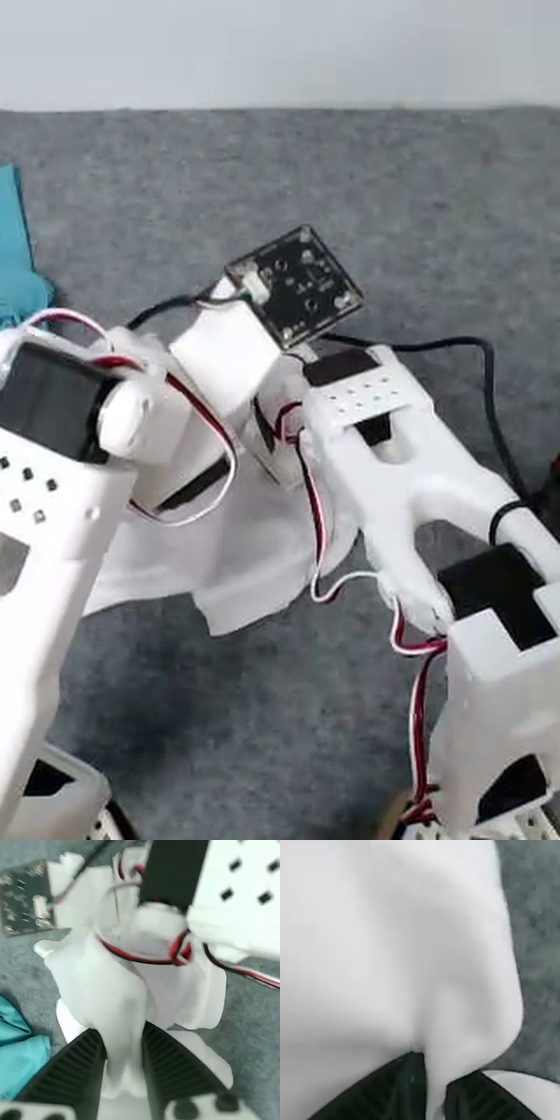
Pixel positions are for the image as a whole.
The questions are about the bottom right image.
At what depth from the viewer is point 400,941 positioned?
121 mm

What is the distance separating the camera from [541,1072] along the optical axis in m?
0.130

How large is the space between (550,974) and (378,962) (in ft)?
0.147

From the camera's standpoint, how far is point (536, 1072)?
130mm

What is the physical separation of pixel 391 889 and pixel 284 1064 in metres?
0.056

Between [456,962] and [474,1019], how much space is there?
1.6 centimetres

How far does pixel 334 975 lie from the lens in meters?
0.123

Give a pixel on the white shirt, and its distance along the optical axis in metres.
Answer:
[295,916], 0.119 metres

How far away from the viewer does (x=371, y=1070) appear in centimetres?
13.5

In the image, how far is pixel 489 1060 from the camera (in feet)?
0.400

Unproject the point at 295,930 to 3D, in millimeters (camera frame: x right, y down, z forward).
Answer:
(-30, -12, 120)

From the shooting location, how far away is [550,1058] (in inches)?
5.10

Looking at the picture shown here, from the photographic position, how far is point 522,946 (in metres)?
0.123

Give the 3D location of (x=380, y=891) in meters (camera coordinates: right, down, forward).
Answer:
(-0.010, -0.022, 0.117)

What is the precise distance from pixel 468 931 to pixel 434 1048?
3.3 cm
